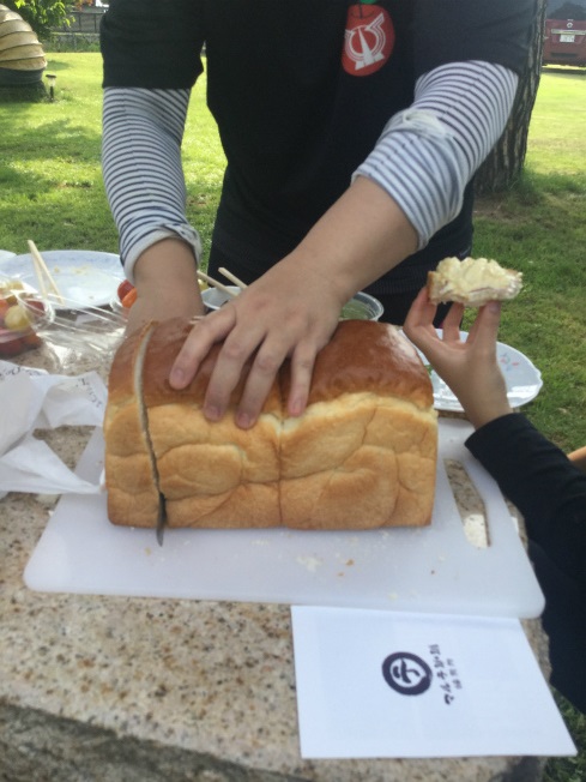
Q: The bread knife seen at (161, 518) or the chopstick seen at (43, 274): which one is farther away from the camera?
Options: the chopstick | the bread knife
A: the chopstick
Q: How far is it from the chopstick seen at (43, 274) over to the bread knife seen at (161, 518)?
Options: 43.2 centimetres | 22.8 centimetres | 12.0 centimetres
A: 43.2 centimetres
